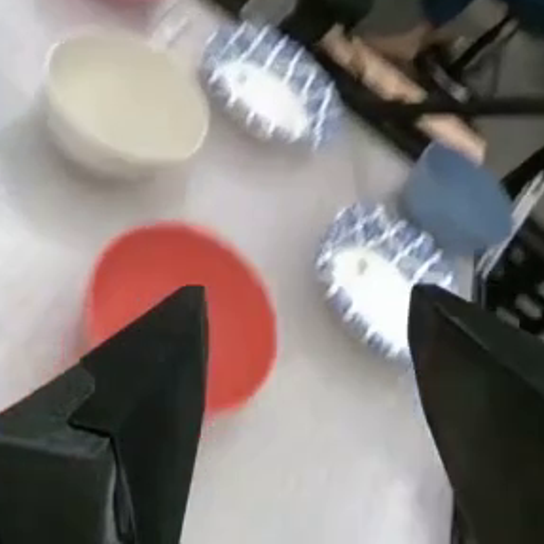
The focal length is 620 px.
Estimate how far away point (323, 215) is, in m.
0.742
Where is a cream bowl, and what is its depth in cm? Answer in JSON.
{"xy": [126, 107], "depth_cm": 59.4}
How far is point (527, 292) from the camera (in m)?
0.972
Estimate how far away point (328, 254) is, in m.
0.634
